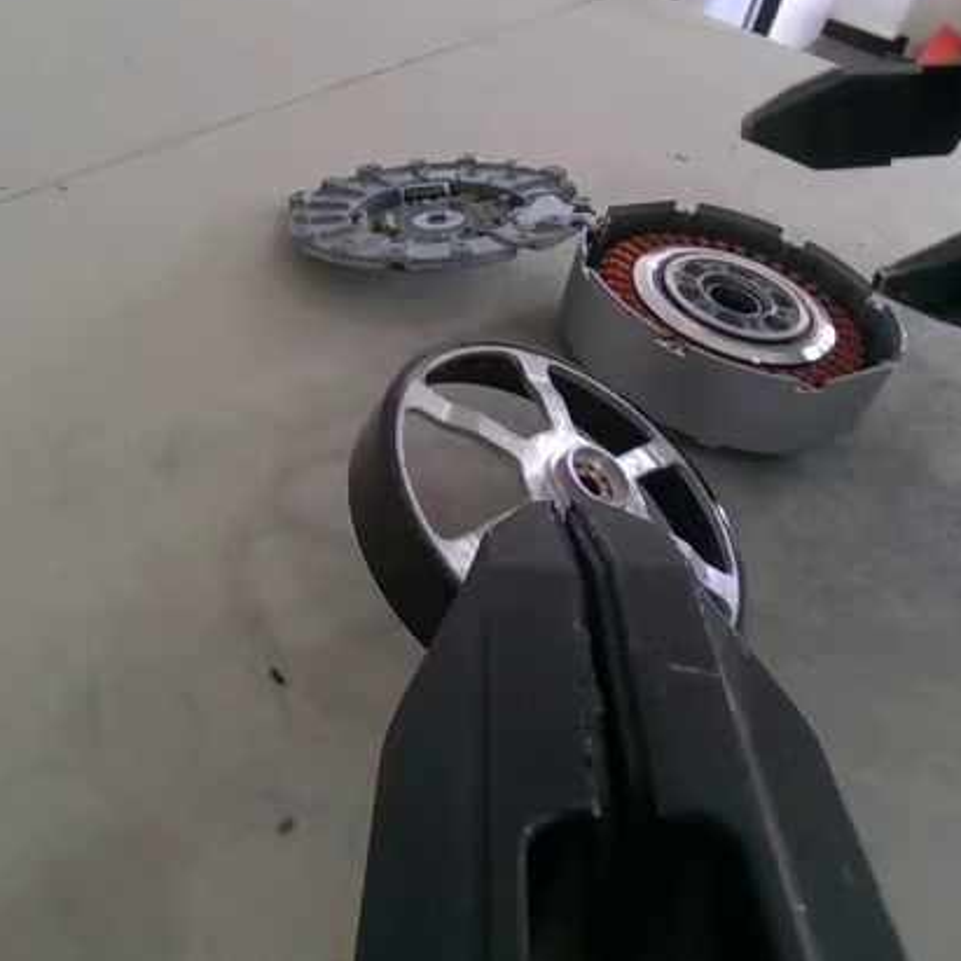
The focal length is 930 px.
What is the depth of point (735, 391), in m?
0.23
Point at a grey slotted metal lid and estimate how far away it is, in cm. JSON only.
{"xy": [457, 213], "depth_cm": 28.5}
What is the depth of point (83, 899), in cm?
13.3
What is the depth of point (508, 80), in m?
0.42
